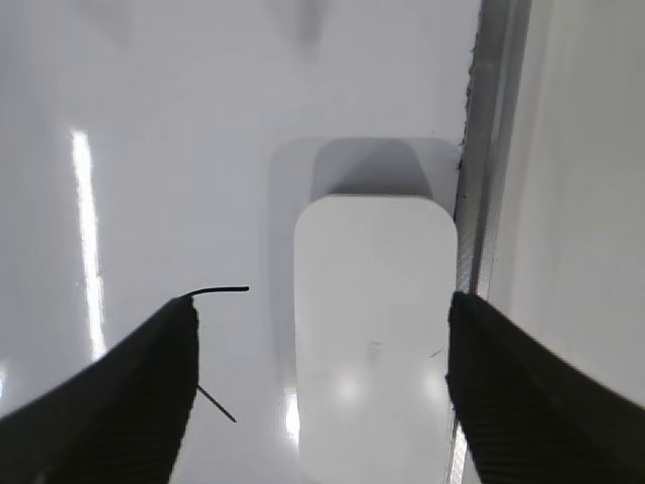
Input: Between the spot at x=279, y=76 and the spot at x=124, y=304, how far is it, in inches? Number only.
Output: 4.9
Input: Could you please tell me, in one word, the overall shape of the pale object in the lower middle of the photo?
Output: Rectangular
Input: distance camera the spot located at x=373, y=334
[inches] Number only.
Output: 7.4
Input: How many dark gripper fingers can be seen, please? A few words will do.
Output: Two gripper fingers
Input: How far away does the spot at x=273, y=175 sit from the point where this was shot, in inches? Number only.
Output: 7.9
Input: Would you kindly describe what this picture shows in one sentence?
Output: A white, rounded rectangular object is on a shiny pale surface with a few thin black marks, with a gripper's dark, blurry fingers on either side of it.
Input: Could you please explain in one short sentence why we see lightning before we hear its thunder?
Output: Light travels much faster than sound.
